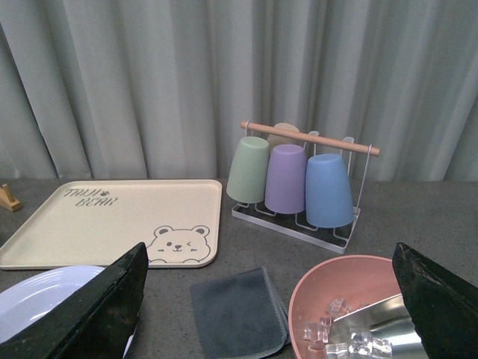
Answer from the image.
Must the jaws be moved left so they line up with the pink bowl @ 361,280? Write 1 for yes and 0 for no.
0
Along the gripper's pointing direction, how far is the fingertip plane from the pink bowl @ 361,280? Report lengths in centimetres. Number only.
19.6
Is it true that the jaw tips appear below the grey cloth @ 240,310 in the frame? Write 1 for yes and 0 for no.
0
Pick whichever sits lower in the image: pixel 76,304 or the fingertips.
pixel 76,304
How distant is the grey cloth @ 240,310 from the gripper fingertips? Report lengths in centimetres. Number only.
35.4
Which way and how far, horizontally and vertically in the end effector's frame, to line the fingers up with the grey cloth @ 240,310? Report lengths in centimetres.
left by 0.8 and down by 29.4
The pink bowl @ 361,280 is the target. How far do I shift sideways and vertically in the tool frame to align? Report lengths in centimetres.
right by 15.0 and down by 23.3
